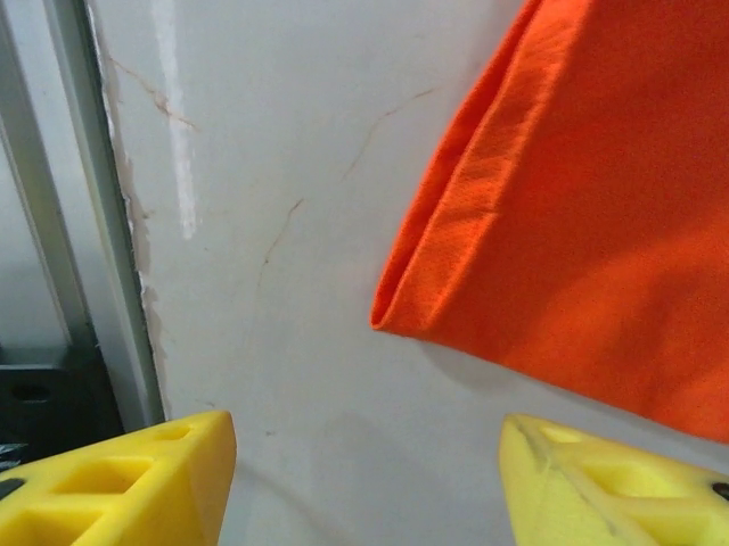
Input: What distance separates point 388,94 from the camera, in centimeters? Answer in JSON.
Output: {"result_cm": 10.8}
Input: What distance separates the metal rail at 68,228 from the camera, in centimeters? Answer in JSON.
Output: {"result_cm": 12.1}
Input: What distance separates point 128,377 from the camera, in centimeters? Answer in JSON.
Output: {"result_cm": 14.4}
